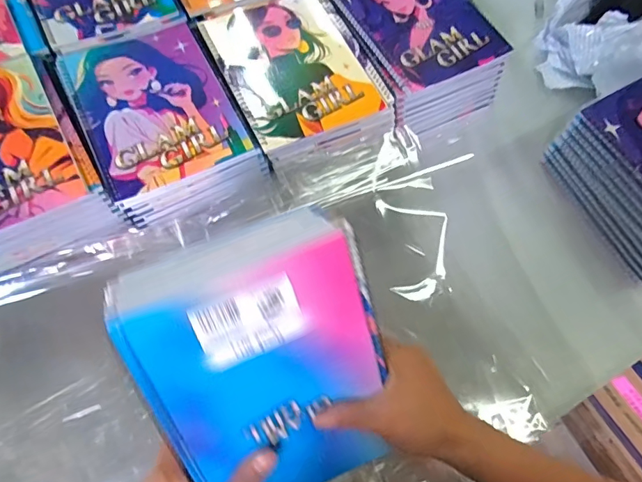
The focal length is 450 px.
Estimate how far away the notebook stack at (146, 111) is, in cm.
50.0
